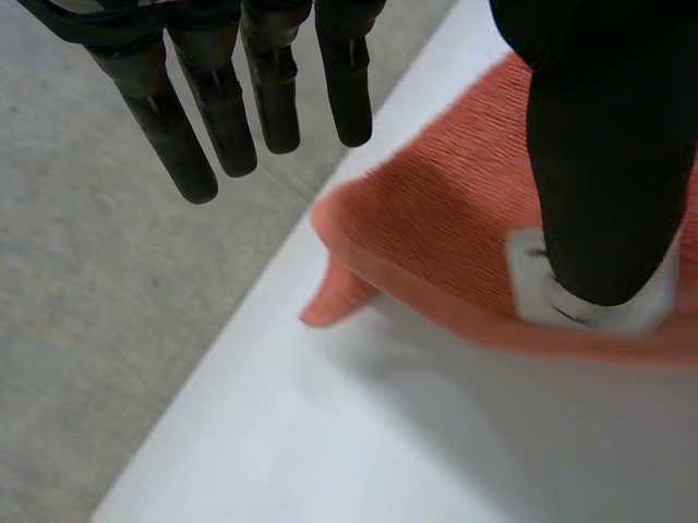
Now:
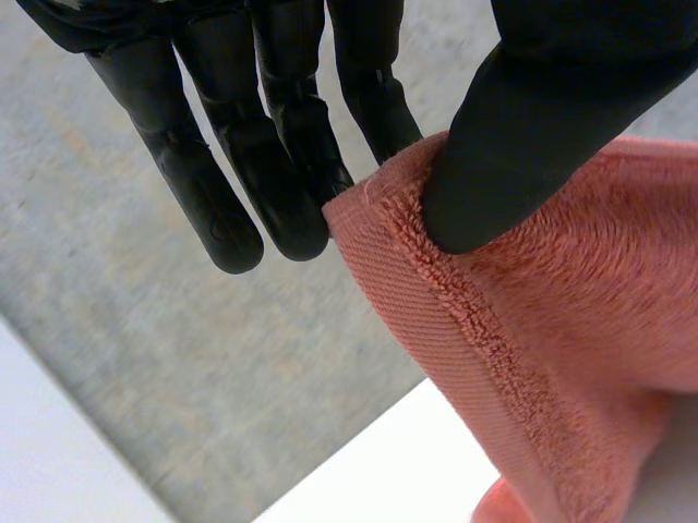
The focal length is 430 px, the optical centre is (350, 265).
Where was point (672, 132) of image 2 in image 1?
out of view
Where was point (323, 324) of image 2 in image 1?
[91, 261]
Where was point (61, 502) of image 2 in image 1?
out of view
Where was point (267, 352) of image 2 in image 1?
[21, 320]
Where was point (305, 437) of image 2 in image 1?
[120, 406]
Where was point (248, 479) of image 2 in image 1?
[57, 485]
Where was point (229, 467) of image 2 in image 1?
[22, 482]
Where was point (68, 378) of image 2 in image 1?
out of view
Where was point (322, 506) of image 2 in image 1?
[146, 480]
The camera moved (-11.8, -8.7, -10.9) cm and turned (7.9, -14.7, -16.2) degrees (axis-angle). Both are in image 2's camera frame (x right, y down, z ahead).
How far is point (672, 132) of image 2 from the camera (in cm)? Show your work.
Same point in image 1: out of view, so can't triangulate
Depth ~ 74.1 cm
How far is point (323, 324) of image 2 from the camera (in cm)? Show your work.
Same point in image 1: (91, 261)
Lens distortion: small
Without the rotation = (91, 261) rotated by (-7.9, 14.7, 16.2) degrees = (225, 267)
Parallax in x = 225 - 323 = -98 px
Pixels from centre = 225 - 350 = -125 px
Depth = (focal length * move right - pixels from centre * move ahead) / parallax = (430 * (-11.8) - (-125) * (-10.9)) / (-98) = (-5074 - 1362.5) / (-98) = -6436.5 / (-98) = 65.7 cm
